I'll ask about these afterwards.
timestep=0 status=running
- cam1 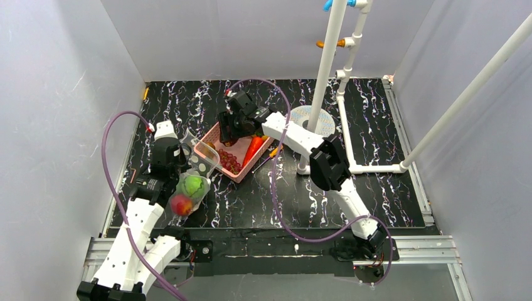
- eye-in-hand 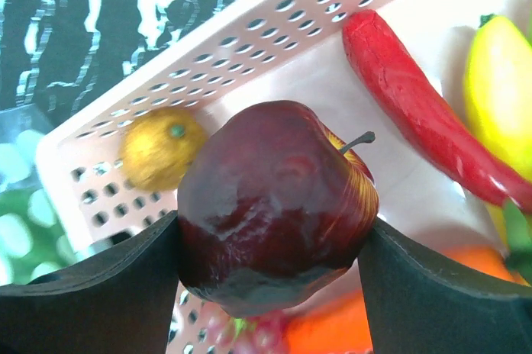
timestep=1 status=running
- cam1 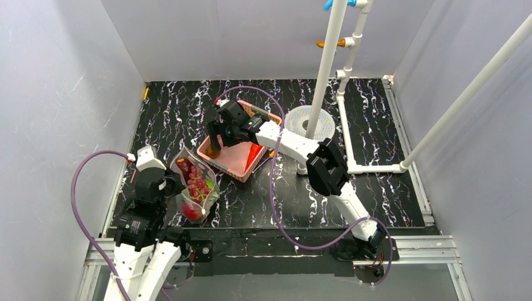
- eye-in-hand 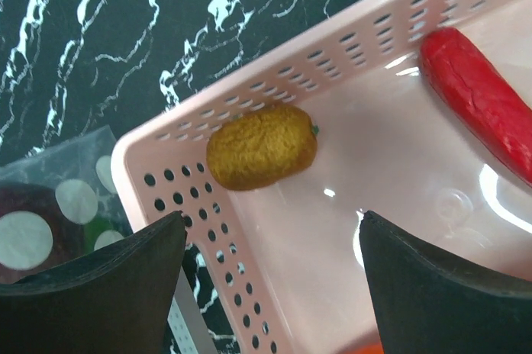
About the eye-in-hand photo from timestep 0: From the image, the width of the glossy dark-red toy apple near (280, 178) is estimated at 3.1 inches.
